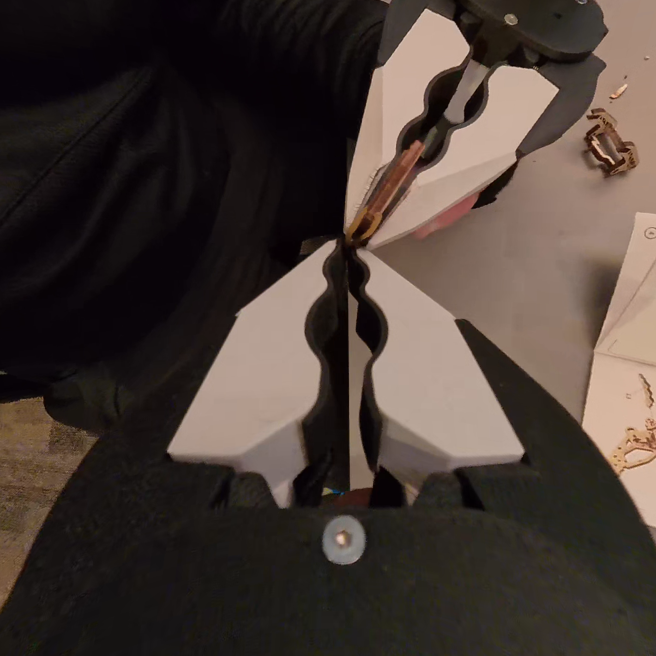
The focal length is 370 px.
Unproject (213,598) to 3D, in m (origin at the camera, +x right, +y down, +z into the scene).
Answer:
(-0.013, 0.031, 0.049)

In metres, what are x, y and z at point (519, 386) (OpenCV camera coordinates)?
(0.040, 0.011, 0.077)

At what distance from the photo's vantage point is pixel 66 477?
1.31 metres

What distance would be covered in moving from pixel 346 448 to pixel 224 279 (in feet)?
0.65

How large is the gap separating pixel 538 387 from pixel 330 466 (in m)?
0.25

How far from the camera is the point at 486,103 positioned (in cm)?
12.6

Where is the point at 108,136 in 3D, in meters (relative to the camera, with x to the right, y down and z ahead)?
(-0.146, -0.130, 0.244)

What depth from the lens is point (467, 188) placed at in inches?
4.82

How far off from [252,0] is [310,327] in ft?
1.12

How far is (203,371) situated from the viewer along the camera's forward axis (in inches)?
3.25

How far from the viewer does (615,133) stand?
226mm

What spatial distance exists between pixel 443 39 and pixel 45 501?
165.1 centimetres

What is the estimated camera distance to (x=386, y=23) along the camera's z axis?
0.13m

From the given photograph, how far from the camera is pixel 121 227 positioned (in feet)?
0.89

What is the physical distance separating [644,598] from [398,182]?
93mm

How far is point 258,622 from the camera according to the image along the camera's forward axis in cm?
4.8

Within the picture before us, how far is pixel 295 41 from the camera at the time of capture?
26.7 centimetres

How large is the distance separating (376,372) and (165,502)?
4.3cm
